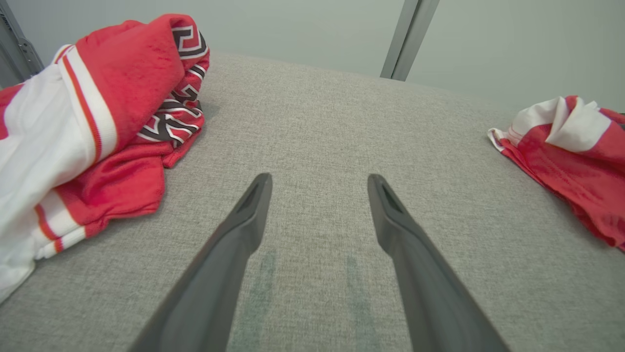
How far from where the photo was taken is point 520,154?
23.5 centimetres

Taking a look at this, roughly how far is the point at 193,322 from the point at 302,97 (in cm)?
23.9

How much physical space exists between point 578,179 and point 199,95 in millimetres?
353

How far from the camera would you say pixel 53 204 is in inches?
4.75

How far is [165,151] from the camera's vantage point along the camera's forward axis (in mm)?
164

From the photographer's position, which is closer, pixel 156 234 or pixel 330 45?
pixel 156 234

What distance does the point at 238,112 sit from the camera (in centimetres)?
22.5

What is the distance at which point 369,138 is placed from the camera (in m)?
0.224

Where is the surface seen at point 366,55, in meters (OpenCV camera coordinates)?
(0.141, -0.295, 0.613)

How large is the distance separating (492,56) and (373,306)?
74.6cm

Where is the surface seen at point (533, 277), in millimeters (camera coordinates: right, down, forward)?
(144, 71, 149)

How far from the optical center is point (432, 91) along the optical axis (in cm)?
35.3

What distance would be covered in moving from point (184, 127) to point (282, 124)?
0.268 ft

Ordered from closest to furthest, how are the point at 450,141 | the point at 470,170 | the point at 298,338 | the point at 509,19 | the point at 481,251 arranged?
the point at 298,338 → the point at 481,251 → the point at 470,170 → the point at 450,141 → the point at 509,19

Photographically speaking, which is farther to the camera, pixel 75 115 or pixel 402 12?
pixel 402 12

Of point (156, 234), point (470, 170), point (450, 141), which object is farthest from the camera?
point (450, 141)

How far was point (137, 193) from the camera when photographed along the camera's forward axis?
138mm

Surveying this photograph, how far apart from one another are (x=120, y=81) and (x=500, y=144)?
337 mm

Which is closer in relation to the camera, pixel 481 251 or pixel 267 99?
pixel 481 251

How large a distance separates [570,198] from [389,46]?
1.751 ft

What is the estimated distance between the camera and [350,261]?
14.1 cm

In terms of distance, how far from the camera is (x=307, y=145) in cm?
20.5

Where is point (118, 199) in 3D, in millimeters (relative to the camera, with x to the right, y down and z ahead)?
(-110, 18, 132)
